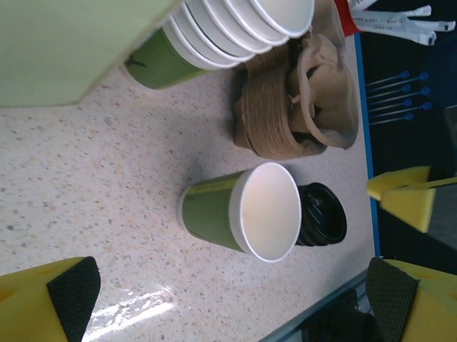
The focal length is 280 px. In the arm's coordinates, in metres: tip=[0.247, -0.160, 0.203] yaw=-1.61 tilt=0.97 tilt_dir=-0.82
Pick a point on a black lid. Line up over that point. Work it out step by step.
Black lid: at (325, 214)
Going straight down, the gripper lands at: (66, 236)
Gap right in the image ≈ 0.328 m
Gap up in the image ≈ 0.021 m
Image right, in the arm's axes = (cos(yaw), sin(yaw)) = (cos(-1.61), sin(-1.61)) = (-0.039, -0.999)
Image up, in the arm's axes = (-sin(yaw), cos(yaw)) = (0.999, -0.039)
Move = gap right · image right + gap up · image up = 0.328 · (-0.039, -0.999) + 0.021 · (0.999, -0.039) = (0.008, -0.328) m
Goal = tip + move = (0.247, -0.160) + (0.008, -0.328) = (0.255, -0.488) m
Distance to move = √(0.008² + (-0.328)²) = 0.328 m
Lined up to begin with (within 0.02 m)? 0.328 ≥ 0.02, so no
